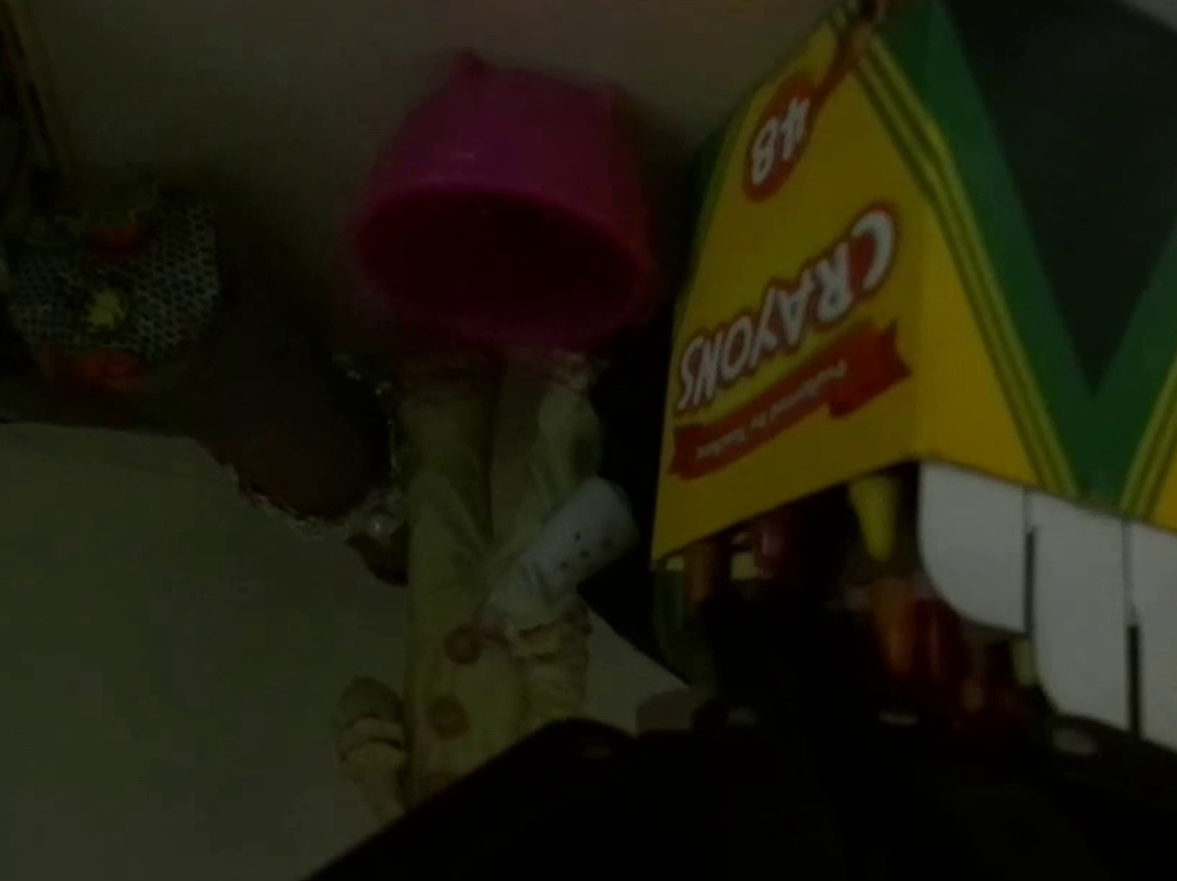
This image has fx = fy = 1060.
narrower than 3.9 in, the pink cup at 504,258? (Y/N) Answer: Y.
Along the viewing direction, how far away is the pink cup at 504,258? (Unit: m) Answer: Somewhere near 0.219 m.
